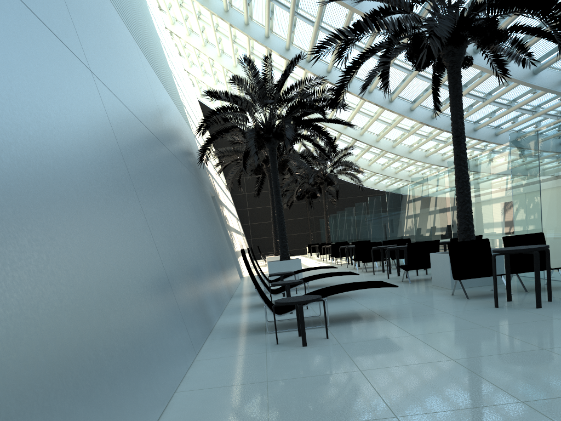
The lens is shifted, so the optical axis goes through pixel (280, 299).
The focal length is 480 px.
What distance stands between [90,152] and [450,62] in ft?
24.0

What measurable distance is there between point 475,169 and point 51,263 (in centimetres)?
1047

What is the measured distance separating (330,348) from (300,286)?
729cm

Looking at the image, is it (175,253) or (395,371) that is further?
(175,253)

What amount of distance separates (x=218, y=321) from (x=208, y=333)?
121 cm

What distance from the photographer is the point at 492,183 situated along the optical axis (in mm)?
10249

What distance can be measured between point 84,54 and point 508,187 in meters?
8.07

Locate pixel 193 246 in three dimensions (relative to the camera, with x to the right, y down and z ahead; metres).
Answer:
(-1.49, -0.90, 8.18)

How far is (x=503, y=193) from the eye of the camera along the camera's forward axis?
9.84m

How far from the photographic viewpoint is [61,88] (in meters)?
3.88

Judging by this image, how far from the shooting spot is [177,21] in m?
25.2

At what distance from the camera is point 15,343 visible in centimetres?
203

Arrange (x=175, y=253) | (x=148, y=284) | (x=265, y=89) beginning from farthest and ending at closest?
(x=265, y=89), (x=175, y=253), (x=148, y=284)

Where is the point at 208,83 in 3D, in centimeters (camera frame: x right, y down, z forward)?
(-472, -1416, 3128)

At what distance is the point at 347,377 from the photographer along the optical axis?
13.2 feet

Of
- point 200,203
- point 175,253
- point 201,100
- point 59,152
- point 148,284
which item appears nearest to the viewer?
point 59,152

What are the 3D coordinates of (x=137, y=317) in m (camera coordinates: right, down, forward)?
(-1.14, 0.14, 3.81)

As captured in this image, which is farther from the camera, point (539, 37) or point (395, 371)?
point (539, 37)

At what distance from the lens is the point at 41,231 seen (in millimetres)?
2642

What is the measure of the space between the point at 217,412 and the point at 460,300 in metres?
5.15

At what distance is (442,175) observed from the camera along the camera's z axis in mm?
12885

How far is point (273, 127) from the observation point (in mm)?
14147

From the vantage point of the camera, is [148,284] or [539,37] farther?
[539,37]
